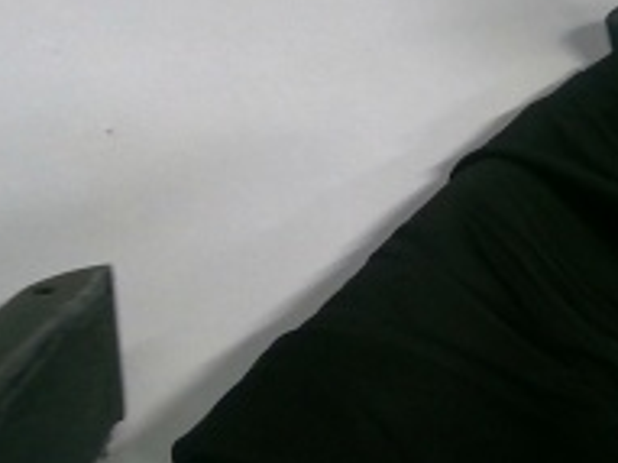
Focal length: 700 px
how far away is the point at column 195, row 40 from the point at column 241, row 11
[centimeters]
Roughly 1.9 centimeters.

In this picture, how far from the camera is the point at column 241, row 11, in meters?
Roughly 0.174 meters.

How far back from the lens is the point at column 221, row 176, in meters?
Roughly 0.139 meters.

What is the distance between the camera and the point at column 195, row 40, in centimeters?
Roughly 16.1 centimeters.

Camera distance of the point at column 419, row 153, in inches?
Roughly 6.6 inches.

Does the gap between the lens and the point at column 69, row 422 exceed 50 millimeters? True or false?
True.

